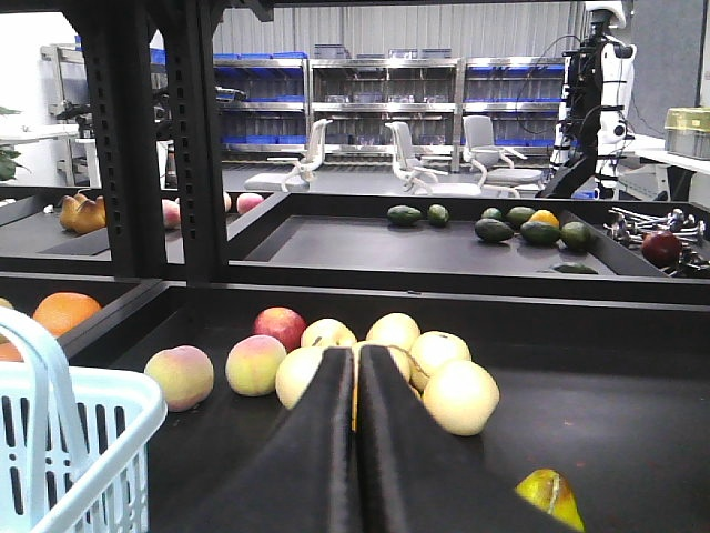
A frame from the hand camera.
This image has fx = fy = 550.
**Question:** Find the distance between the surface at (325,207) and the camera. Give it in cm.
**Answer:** 164.0 centimeters

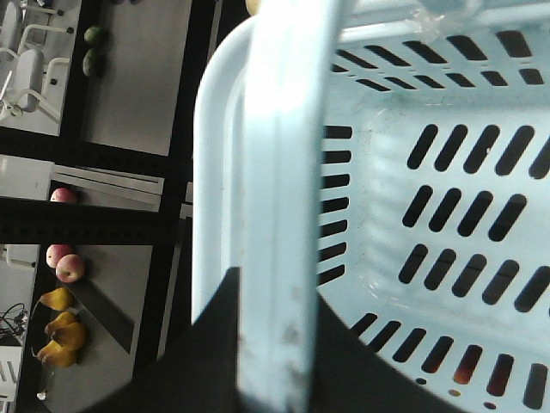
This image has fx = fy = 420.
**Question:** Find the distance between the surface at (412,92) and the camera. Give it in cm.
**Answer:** 26.5 centimeters

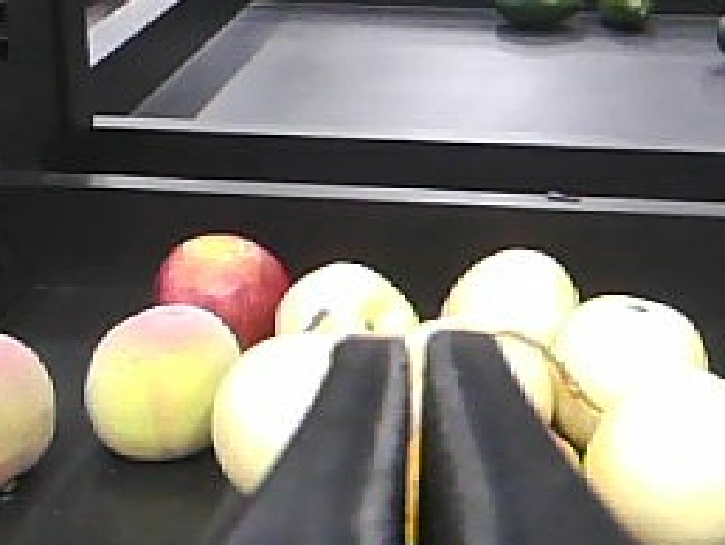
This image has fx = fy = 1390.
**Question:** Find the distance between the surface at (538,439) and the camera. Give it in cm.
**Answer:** 10.0 centimeters

